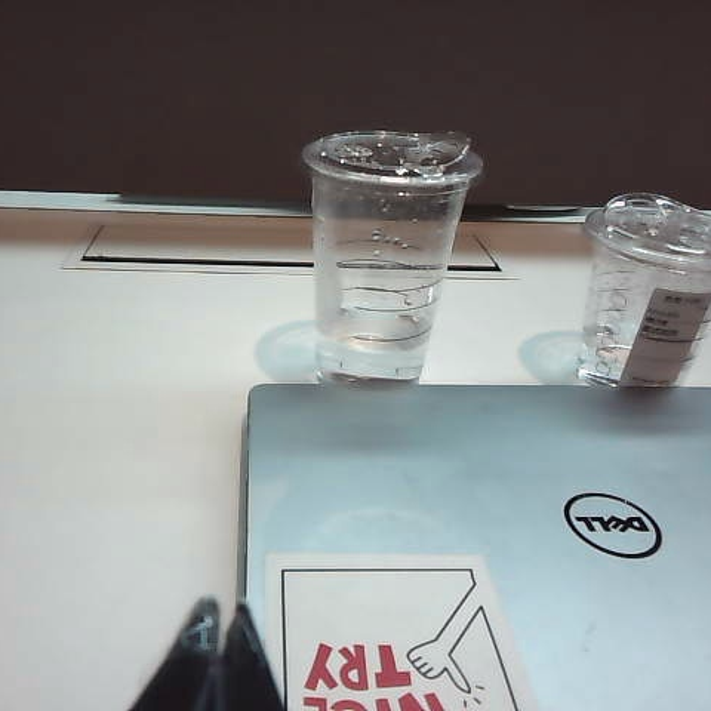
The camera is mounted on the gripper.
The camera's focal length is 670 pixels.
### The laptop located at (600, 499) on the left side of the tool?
No

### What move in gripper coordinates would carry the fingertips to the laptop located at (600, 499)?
Right 15.2 cm, then down 13.1 cm, then forward 18.0 cm

